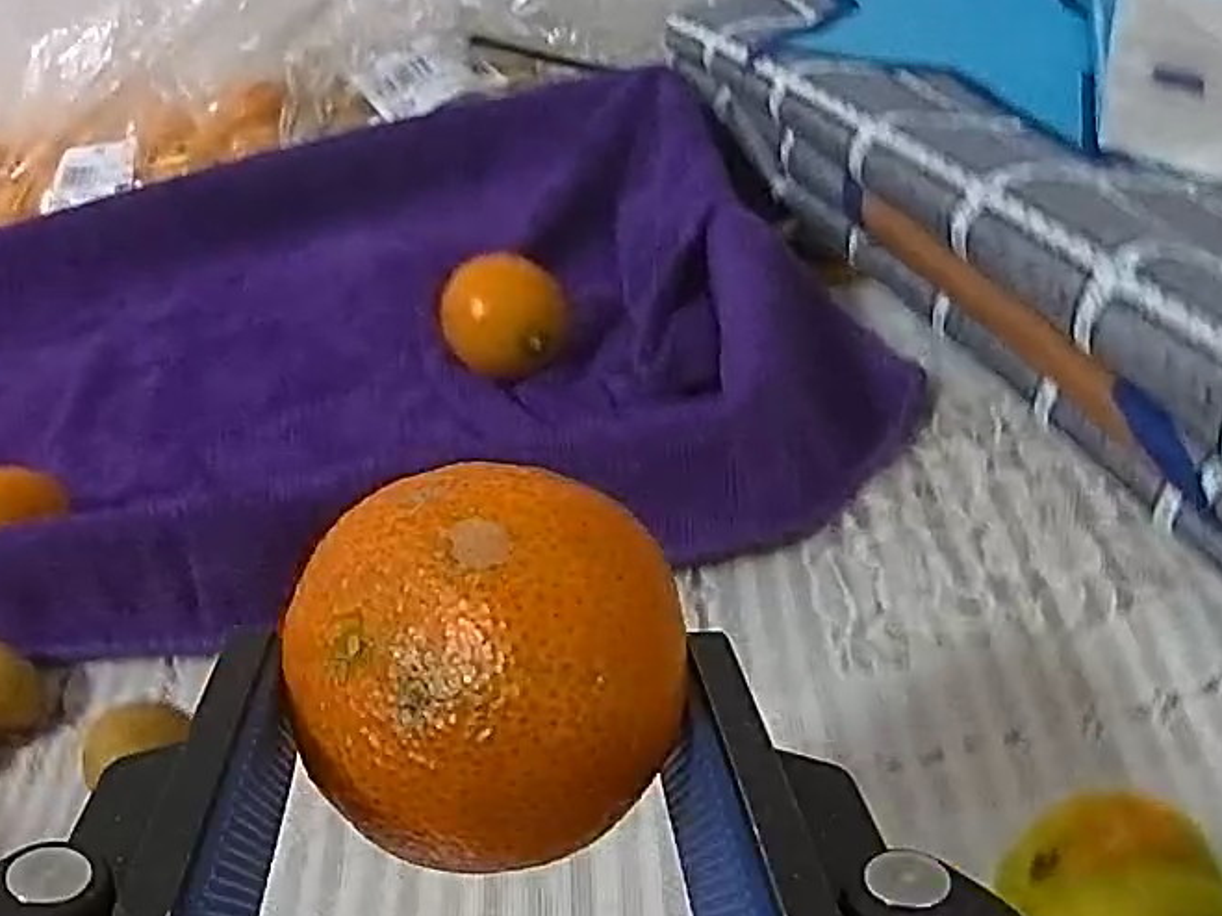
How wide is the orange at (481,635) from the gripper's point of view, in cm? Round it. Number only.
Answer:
4
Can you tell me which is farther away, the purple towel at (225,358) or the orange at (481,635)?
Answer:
purple towel
